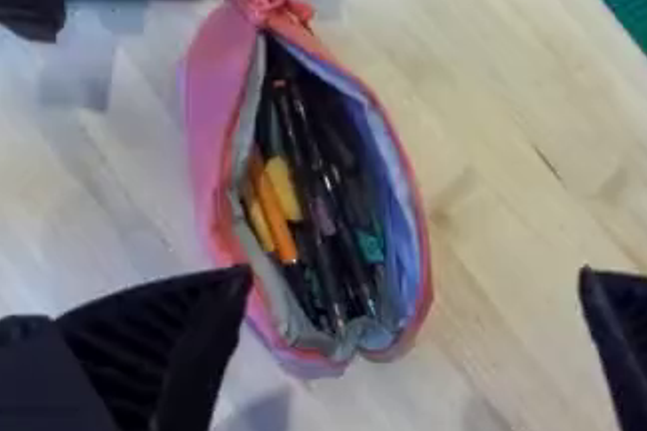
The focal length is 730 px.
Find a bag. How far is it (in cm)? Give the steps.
Position in the image: (254, 40)
Endpoints: (200, 225), (392, 132)
Apparent size = √((392 - 200)² + (225 - 132)²) = 213 px
Physical size ≈ 10.8 cm
Depth = focal length × physical size / apparent size = 730 × 10.8 / 213 = 37.0 cm
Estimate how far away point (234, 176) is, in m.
0.361
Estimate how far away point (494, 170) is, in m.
0.477
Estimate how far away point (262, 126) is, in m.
0.419
